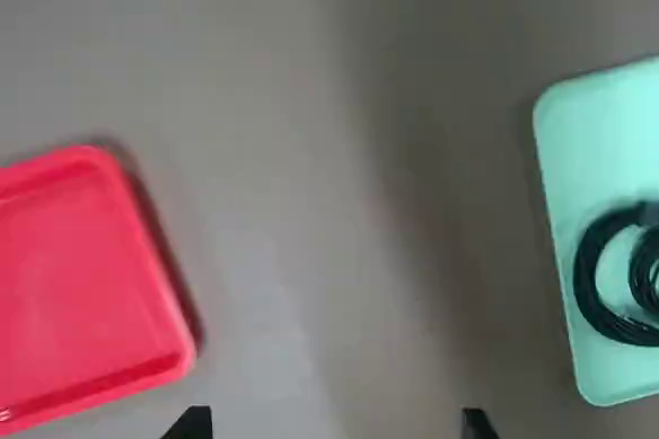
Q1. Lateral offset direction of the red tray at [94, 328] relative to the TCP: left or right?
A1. left

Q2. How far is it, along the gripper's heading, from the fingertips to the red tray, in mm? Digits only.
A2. 323

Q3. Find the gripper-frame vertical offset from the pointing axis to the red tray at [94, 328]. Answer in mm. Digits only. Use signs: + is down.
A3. 53

